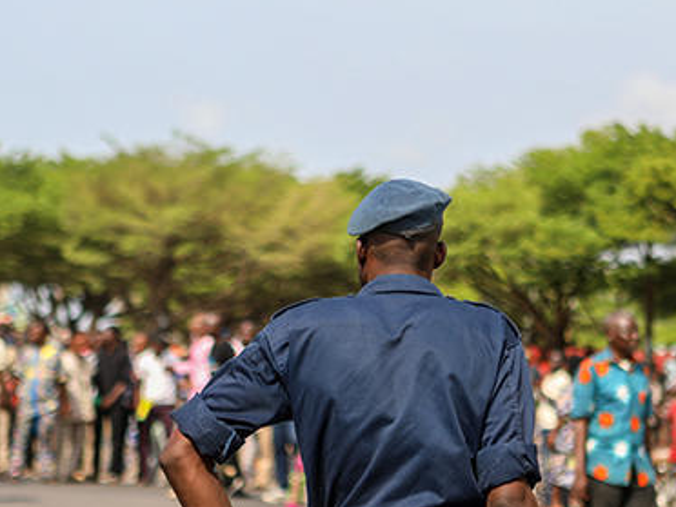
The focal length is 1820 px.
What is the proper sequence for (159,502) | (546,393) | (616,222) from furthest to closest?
(616,222) > (546,393) > (159,502)

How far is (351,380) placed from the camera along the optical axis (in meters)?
3.33

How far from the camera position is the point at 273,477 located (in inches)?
766

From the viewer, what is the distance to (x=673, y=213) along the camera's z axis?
46684 millimetres

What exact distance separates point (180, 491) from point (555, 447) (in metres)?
16.8

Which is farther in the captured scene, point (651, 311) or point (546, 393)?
point (651, 311)

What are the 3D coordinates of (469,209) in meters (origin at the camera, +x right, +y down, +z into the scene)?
(4.08, -1.35, 56.30)

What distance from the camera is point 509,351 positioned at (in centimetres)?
339

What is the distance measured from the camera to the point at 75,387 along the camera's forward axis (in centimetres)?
2079

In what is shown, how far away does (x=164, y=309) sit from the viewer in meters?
58.6

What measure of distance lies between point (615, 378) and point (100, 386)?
38.7 feet

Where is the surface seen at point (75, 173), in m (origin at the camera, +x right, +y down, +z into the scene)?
(-8.76, -2.66, 61.12)

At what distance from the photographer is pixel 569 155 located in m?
57.4

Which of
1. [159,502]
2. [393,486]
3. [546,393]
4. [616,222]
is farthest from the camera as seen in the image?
[616,222]

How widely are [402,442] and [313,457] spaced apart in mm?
211

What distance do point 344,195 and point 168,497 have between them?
44466 millimetres

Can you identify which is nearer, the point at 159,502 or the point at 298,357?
the point at 298,357

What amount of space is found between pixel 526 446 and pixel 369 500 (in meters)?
0.31

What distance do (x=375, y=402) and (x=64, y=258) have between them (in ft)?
191

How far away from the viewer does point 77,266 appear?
6072 cm

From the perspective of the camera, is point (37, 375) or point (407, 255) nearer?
point (407, 255)

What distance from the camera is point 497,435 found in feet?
10.9

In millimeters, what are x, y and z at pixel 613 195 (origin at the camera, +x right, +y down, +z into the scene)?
(8268, -1748, 54508)
